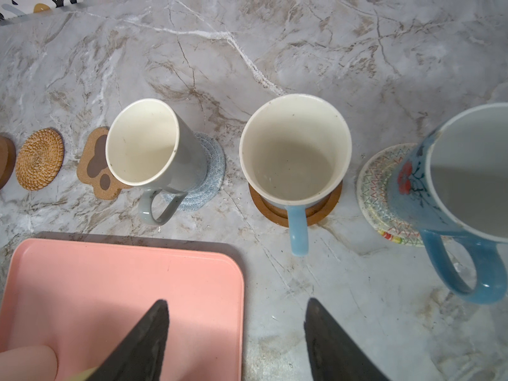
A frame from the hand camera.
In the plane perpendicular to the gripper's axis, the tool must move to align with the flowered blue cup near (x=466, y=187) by 20.8cm right and 0.3cm up.
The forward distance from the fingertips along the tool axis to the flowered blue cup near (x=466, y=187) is 10.8cm.
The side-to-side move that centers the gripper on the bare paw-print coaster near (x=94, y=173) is 22.2cm left.
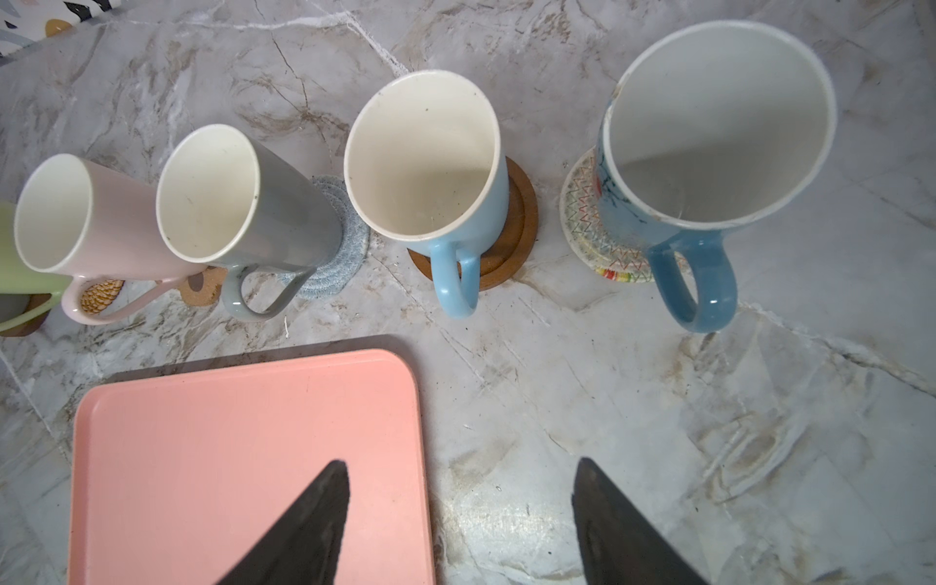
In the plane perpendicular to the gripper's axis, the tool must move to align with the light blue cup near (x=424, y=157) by 2.1cm left and 6.3cm up.
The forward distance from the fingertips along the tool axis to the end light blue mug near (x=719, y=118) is 12.5cm.
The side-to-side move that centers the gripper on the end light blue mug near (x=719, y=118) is 13.6cm right.
